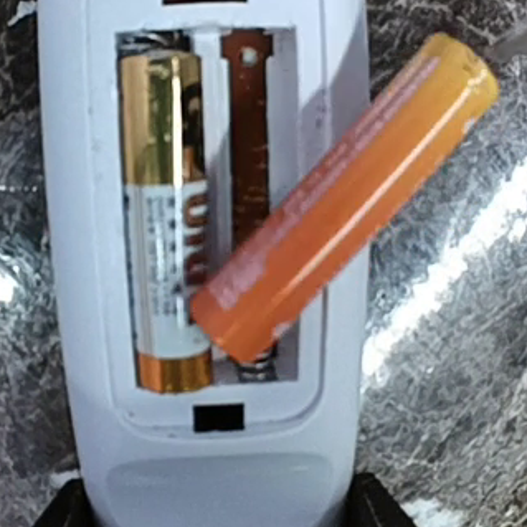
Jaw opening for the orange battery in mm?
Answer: 10 millimeters
